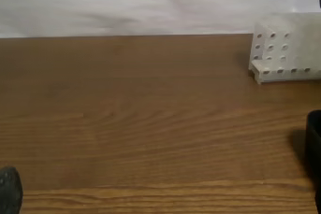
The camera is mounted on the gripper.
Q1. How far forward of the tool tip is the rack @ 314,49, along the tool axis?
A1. approx. 361 mm

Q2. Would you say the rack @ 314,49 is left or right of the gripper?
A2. right

